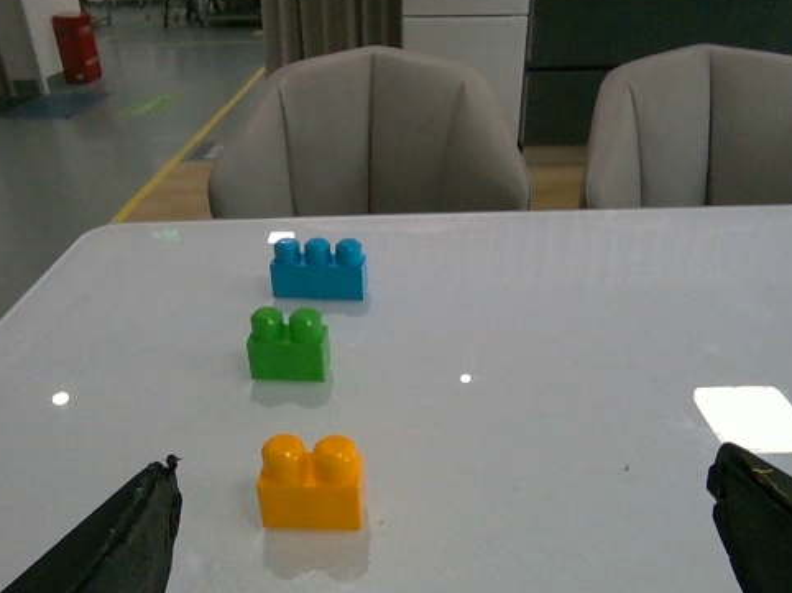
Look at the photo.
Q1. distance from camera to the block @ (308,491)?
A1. 40.3 centimetres

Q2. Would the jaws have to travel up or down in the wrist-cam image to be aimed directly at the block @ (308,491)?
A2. Down

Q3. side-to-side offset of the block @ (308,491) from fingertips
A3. Left: 4.6 centimetres

